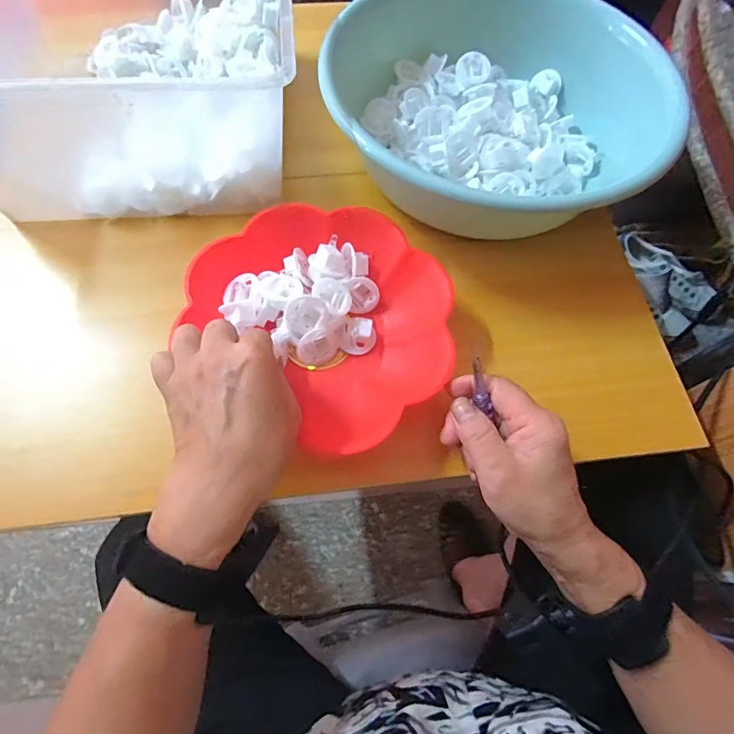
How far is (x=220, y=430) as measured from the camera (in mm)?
252

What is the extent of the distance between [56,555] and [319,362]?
0.71m

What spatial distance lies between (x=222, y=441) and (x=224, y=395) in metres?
0.03

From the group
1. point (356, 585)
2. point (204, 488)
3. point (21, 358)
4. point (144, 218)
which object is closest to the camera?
point (204, 488)

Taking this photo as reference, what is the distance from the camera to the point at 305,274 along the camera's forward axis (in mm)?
373

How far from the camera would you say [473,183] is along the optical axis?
421 mm

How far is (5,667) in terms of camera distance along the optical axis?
0.72m

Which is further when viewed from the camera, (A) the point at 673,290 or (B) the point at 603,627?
(A) the point at 673,290

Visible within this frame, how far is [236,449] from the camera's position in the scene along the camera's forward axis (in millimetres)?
251

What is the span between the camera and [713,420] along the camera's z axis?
456 millimetres

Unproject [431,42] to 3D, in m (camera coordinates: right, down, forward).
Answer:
(0.067, -0.340, 0.468)

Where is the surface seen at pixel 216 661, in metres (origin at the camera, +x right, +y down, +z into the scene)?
(-0.148, 0.286, 0.462)

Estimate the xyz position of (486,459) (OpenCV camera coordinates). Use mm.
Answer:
(73, 56, 287)

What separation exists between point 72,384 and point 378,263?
10.63 inches

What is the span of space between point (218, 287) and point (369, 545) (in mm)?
614

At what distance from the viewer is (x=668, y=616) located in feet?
0.95

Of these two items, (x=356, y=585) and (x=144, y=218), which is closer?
(x=144, y=218)

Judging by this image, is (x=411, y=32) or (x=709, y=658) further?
(x=411, y=32)

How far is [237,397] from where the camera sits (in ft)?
0.84

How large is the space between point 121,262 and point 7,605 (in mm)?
704

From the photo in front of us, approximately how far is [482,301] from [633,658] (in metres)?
0.26

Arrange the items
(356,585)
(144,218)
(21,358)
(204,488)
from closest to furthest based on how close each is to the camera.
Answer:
(204,488)
(21,358)
(144,218)
(356,585)

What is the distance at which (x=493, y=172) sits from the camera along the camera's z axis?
1.380ft
